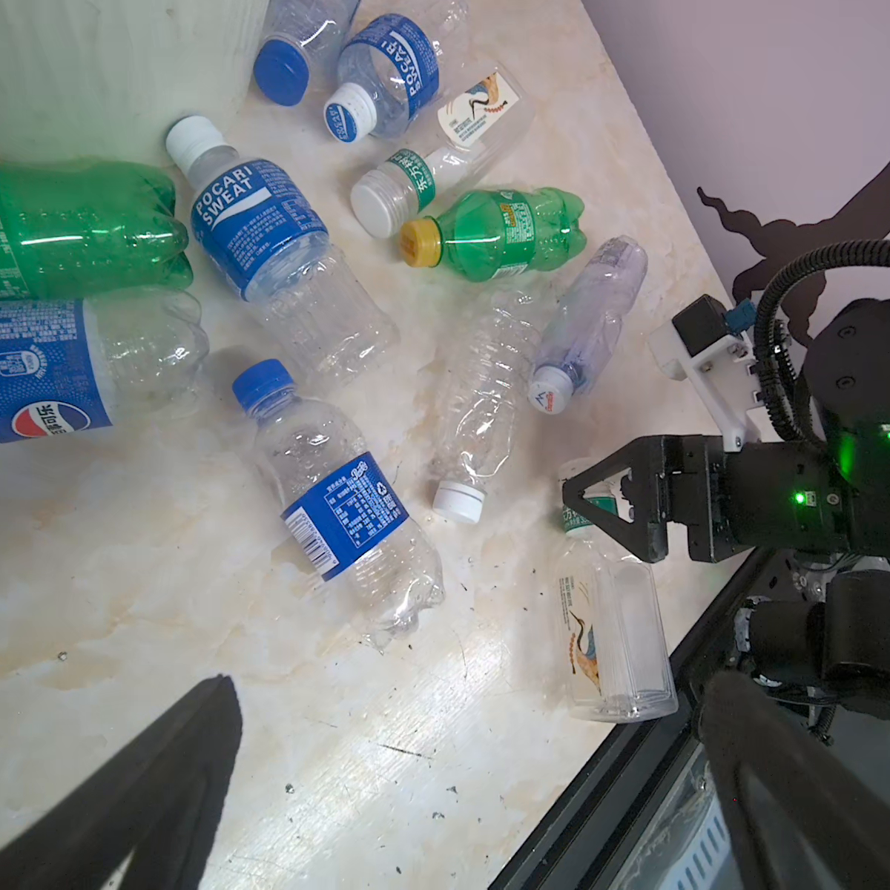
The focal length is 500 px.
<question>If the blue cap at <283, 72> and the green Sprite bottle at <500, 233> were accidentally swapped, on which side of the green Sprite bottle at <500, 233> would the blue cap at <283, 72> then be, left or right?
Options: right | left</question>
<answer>right</answer>
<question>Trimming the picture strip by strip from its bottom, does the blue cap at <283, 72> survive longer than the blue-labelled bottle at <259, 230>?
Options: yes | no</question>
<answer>yes</answer>
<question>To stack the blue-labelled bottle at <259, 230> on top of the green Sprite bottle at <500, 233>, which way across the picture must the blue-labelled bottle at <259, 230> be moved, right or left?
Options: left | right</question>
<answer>right</answer>
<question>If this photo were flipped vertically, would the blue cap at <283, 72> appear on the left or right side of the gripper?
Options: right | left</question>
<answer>left</answer>
